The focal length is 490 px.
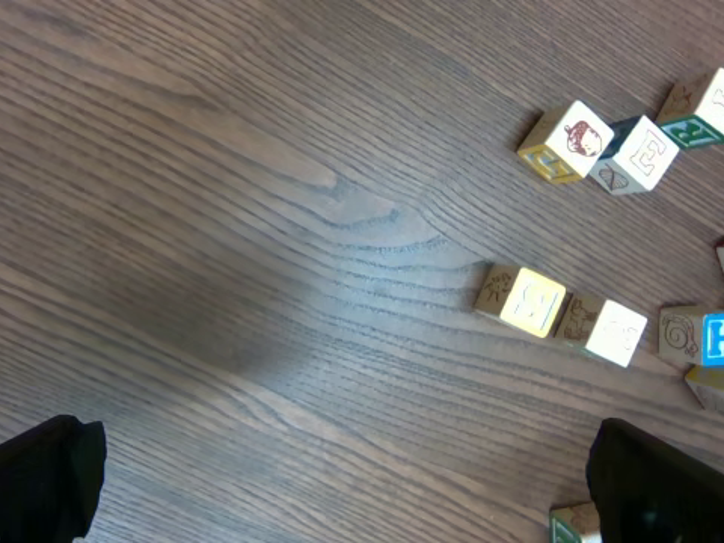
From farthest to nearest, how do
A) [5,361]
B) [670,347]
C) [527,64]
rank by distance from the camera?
[670,347] > [527,64] > [5,361]

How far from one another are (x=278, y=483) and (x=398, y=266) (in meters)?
0.141

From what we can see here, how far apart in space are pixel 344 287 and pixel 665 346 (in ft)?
0.690

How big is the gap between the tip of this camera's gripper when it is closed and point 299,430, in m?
0.190

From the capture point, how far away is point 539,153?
27.8 centimetres

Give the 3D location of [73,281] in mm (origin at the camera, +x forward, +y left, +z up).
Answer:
(240, 148, -5)

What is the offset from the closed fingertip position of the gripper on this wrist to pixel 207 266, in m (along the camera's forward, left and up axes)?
(0.161, 0.075, 0.037)

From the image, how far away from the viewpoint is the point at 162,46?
24.3 centimetres

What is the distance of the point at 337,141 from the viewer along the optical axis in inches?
10.57

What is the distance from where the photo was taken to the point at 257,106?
0.842ft

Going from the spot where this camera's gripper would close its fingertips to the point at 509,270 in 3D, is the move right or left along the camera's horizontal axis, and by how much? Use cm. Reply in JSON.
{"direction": "right", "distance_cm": 8.8}

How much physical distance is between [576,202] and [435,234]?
0.094 meters

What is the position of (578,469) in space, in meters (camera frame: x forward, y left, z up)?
(0.322, -0.138, -0.128)

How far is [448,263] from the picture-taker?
0.289 m

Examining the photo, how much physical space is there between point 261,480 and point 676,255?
294 mm

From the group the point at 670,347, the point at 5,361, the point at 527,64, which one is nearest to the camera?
the point at 5,361

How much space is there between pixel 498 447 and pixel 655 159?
0.190 metres

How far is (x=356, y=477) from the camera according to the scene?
285mm

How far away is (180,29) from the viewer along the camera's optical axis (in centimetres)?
24.4

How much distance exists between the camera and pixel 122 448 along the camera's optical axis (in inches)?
9.90

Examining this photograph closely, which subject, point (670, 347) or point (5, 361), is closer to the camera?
point (5, 361)

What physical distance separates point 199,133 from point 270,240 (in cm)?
6.7

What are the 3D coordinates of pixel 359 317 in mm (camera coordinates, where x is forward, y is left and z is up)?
(278, 2, -26)

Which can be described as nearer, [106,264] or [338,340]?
[106,264]

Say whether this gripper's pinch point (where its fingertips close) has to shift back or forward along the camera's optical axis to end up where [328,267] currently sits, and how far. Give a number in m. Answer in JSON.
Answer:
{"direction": "forward", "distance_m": 0.177}

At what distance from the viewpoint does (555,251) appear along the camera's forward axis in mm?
306
